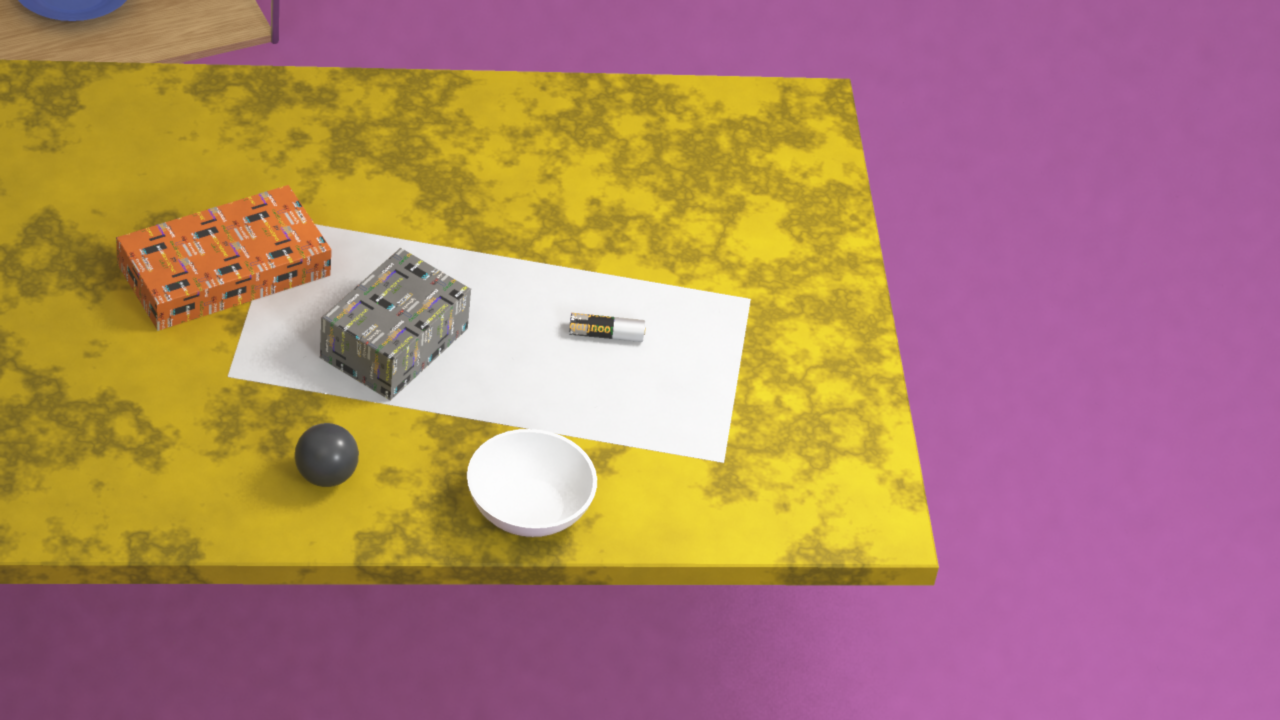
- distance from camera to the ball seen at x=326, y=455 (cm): 274
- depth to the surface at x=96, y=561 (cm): 270
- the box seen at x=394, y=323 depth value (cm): 285
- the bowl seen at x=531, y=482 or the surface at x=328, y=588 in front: bowl seen at x=531, y=482
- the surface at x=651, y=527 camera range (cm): 279
